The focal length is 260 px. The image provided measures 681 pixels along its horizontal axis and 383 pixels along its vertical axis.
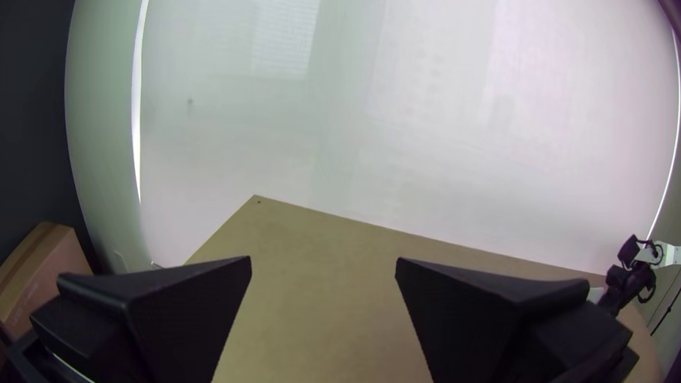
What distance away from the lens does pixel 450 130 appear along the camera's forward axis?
452mm

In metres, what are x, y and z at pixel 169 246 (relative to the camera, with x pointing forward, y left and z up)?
(0.664, 0.525, -0.171)

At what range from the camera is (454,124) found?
0.45 metres

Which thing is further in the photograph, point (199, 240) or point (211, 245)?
point (199, 240)

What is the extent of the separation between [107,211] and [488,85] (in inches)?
47.63

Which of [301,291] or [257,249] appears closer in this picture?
[301,291]

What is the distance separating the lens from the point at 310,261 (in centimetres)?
38.5

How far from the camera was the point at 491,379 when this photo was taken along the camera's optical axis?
43mm

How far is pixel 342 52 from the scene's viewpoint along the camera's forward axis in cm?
42.2

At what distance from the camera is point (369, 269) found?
393mm

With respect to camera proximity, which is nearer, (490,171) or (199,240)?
(490,171)

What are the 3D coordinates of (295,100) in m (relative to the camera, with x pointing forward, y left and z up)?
(0.465, 0.083, 0.174)

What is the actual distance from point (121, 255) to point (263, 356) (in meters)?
0.97

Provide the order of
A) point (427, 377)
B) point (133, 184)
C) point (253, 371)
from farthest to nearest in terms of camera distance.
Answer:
1. point (133, 184)
2. point (427, 377)
3. point (253, 371)

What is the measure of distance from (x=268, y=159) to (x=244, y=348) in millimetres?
376

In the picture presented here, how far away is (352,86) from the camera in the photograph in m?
0.45

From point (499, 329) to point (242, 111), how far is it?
1.755 ft

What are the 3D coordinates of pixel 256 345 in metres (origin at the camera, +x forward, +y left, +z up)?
(0.234, 0.088, -0.168)

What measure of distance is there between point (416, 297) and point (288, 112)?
449 mm

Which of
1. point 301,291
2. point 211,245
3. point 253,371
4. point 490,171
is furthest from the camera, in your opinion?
point 490,171

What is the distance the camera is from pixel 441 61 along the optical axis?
0.41 meters

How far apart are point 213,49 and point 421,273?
1.851 feet

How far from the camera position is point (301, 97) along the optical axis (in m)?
0.46
